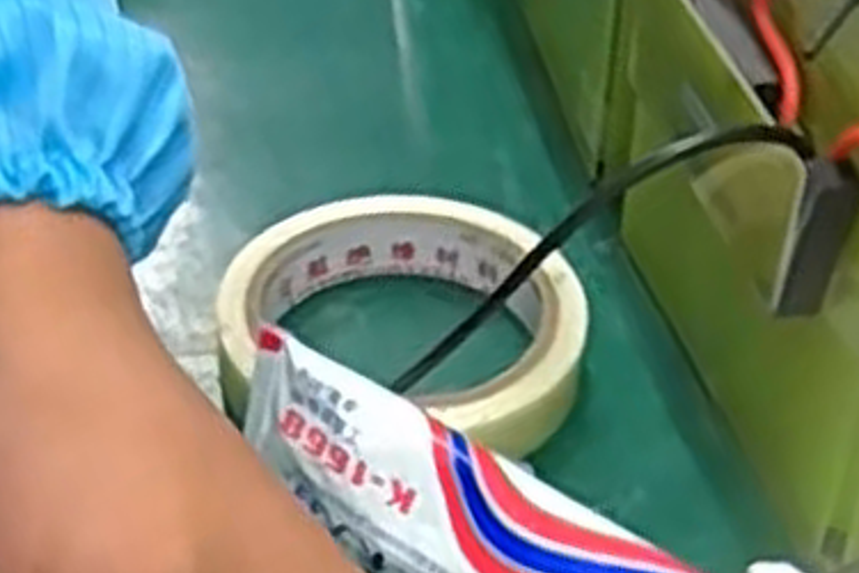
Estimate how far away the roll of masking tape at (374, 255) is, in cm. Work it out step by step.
Edges: (220, 285), (587, 345)
Physical size ≈ 10.3 cm
Size in pixels = √((587 − 220)² + (345 − 285)²) = 372 px
Focal length ≈ 1590 px
Distance from the camera = focal length × physical size ÷ size in pixels = 1590 × 10.3 ÷ 372 = 44.0 cm
